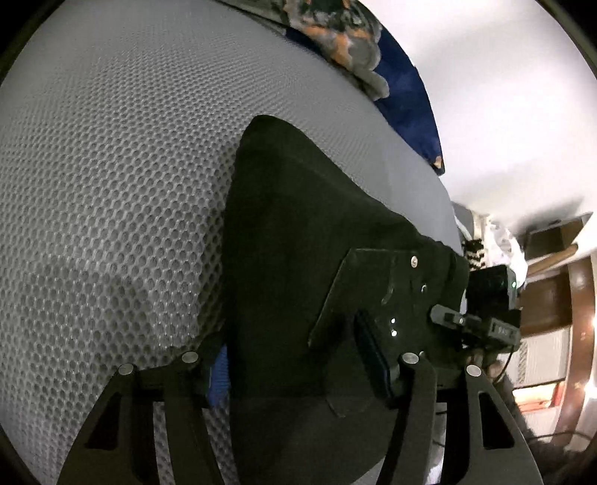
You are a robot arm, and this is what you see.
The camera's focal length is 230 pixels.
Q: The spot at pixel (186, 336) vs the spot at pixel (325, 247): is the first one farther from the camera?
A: No.
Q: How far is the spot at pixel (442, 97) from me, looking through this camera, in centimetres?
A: 38.6 centimeters.
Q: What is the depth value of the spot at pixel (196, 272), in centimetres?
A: 11.4 centimeters.
